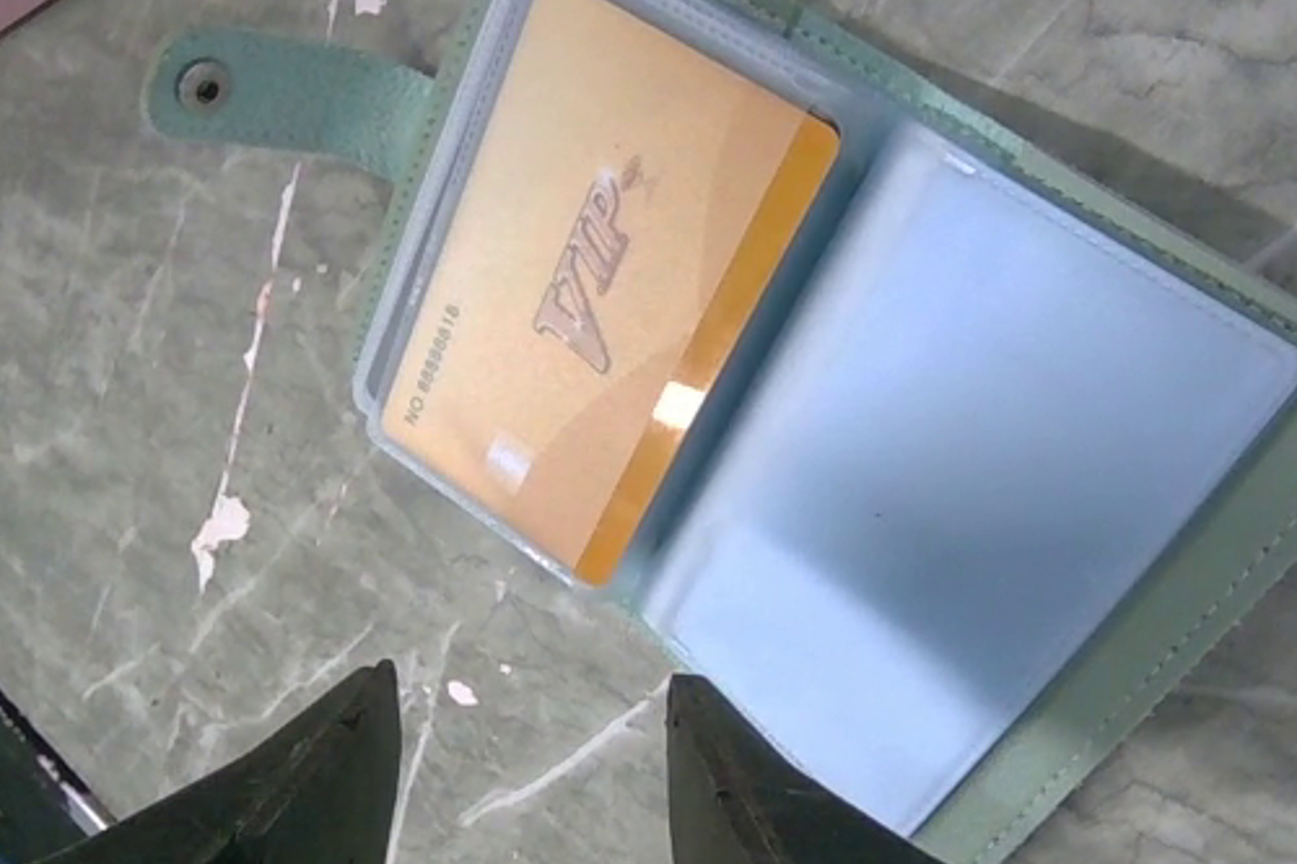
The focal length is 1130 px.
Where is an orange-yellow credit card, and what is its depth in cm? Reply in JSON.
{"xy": [644, 180], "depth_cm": 17.2}
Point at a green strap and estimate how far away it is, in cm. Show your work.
Pixel: (247, 89)
Endpoints: (278, 150), (300, 40)
Size in the image = √((300 - 278)² + (150 - 40)²) = 112 px
True size ≈ 2.0 cm
Depth = focal length · true size / size in the image = 1130 · 2.0 / 112 = 20.2 cm
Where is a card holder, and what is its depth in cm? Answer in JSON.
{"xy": [950, 582], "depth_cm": 16.5}
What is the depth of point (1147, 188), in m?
0.150
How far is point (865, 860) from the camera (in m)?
0.083
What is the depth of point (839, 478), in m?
0.172
